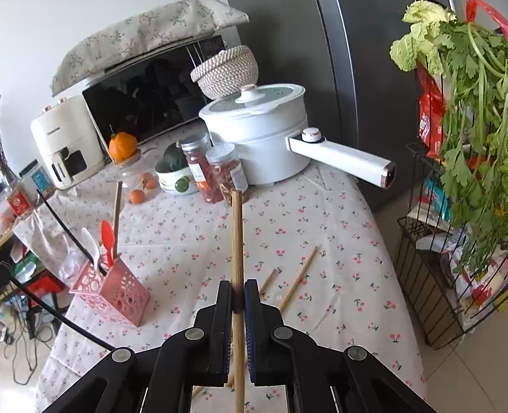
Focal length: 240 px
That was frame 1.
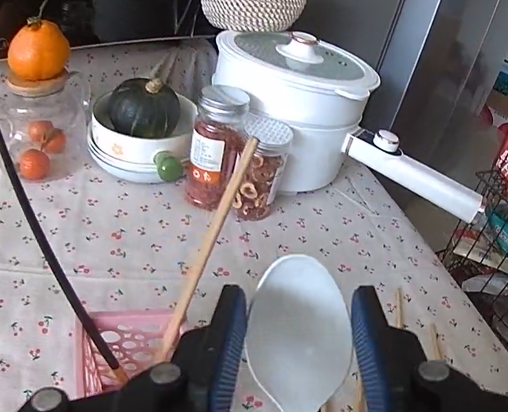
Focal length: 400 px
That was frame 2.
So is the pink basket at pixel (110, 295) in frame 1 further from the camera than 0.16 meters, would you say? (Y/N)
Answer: Y
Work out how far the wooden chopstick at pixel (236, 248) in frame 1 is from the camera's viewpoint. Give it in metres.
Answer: 0.129
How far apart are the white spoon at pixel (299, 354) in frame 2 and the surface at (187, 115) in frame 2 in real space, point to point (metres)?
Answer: 0.473
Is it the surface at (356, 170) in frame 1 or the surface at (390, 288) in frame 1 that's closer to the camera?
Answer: surface at (390, 288) in frame 1
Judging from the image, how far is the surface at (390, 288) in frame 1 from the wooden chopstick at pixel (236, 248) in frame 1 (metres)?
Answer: 0.248
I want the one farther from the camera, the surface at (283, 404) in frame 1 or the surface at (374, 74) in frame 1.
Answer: surface at (374, 74) in frame 1
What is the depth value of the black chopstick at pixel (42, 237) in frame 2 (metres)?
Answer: 0.202
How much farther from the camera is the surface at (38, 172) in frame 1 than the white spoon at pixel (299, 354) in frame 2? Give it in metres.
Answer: 0.460
